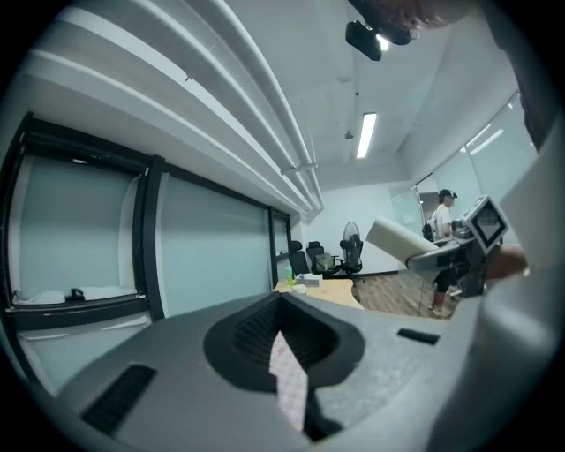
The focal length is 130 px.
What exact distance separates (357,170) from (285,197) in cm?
275.5

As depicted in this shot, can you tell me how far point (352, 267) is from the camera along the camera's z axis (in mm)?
2657

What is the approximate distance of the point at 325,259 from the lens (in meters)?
2.91

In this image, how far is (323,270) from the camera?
107.08 inches

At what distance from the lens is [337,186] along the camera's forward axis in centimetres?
362.2

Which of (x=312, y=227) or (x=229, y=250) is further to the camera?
(x=312, y=227)

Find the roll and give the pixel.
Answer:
[402, 240]

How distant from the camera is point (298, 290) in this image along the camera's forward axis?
70.4 centimetres

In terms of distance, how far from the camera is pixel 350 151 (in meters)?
2.96

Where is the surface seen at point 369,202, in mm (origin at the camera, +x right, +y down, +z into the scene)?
(2384, -632, 3253)

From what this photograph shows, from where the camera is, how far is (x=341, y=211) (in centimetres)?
351.1

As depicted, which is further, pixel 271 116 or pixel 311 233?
pixel 311 233

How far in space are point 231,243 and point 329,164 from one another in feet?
11.69

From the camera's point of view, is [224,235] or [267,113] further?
[267,113]

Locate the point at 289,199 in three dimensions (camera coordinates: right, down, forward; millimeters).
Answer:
(118, -452, 2312)

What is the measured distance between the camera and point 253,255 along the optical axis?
172.1cm

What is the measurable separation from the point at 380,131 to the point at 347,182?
63.47 inches

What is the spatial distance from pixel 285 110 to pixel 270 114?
1468 mm
